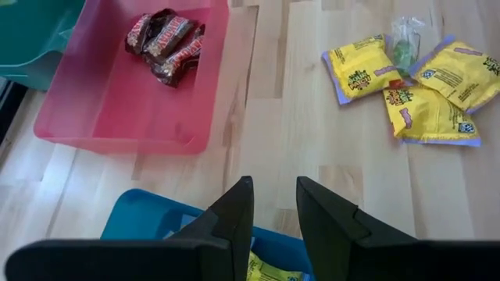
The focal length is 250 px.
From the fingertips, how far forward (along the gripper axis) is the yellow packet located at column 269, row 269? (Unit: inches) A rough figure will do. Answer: Roughly 3 inches ahead of the tips.
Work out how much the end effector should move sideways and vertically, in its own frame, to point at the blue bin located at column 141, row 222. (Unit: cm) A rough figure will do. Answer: Shift 12 centimetres left and 10 centimetres down.
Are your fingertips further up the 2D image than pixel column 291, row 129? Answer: No.
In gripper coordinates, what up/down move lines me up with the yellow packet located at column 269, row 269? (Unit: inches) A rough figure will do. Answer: You'd move 5 inches down.
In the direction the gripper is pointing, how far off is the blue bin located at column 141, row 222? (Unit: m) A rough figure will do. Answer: It's 0.11 metres.
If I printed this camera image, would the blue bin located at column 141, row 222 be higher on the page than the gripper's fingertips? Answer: No.
